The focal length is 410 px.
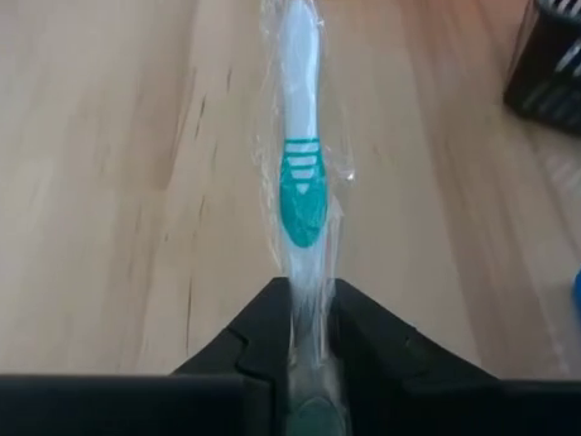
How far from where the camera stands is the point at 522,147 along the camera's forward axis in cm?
18.8

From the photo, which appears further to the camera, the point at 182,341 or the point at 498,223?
the point at 498,223

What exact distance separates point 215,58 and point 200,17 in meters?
0.035

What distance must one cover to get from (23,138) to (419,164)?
0.546 feet

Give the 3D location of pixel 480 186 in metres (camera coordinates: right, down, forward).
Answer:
(0.079, -0.013, 0.174)

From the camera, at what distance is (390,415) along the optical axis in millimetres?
63

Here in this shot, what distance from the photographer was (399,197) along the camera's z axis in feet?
0.548

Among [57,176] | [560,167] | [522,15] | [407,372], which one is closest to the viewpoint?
[407,372]

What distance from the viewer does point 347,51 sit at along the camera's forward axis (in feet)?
0.702

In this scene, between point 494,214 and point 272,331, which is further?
point 494,214

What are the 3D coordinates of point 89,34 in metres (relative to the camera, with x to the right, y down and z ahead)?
(-0.102, -0.092, 0.203)

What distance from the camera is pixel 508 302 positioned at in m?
0.147

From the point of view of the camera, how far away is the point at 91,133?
0.558 ft

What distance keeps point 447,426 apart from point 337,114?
0.519ft

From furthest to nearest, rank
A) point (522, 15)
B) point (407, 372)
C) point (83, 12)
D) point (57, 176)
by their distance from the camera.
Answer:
point (522, 15), point (83, 12), point (57, 176), point (407, 372)

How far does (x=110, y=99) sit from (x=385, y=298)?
0.145m

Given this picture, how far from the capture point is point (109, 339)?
0.127 m

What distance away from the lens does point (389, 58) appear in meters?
0.214

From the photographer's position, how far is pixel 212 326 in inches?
5.21

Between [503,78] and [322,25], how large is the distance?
9.7cm

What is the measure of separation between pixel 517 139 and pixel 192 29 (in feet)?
0.550

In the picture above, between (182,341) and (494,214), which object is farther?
(494,214)

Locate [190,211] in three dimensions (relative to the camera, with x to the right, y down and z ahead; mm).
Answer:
(-38, -2, 155)
